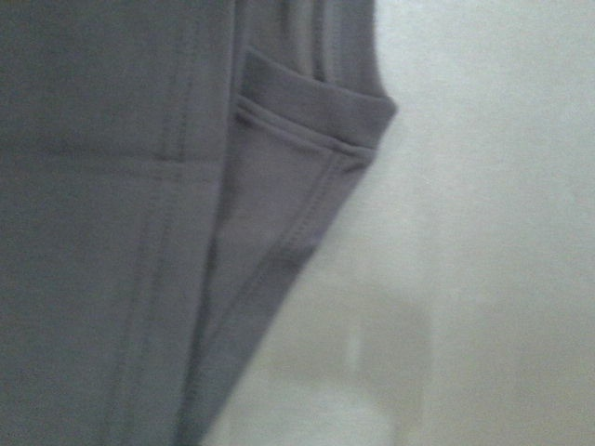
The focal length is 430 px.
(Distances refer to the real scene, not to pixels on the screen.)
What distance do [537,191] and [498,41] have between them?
0.064 metres

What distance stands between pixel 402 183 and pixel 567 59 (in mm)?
93

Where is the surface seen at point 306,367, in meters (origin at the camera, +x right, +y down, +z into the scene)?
(0.003, 0.054, 0.159)

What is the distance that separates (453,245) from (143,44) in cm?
14.4

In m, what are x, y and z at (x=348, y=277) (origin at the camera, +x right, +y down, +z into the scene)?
(0.019, 0.021, 0.162)

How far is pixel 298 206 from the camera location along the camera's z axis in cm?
16.0

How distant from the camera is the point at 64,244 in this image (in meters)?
0.161

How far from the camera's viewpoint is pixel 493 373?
0.574ft

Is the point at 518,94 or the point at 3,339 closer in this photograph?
the point at 3,339

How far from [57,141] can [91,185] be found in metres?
0.021

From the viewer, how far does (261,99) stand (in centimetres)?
16.1

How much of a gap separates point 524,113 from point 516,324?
8.7 cm

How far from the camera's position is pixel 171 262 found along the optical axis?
0.530ft

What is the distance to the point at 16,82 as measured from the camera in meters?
0.161

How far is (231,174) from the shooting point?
163 millimetres

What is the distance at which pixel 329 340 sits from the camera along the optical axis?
0.528 ft

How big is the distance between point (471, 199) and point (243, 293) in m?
0.098

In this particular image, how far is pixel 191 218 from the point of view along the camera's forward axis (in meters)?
0.162

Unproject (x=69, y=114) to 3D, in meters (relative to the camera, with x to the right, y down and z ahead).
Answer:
(-0.087, -0.041, 0.163)
